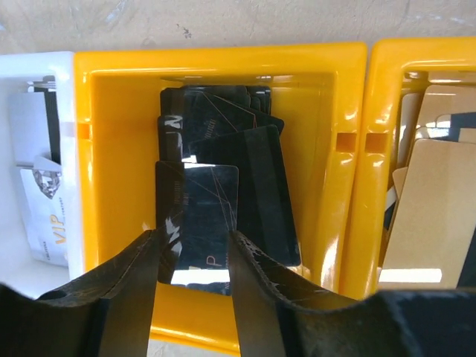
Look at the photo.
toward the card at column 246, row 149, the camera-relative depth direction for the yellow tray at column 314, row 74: farther
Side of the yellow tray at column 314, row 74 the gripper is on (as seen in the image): left
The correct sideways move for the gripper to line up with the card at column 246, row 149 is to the right.
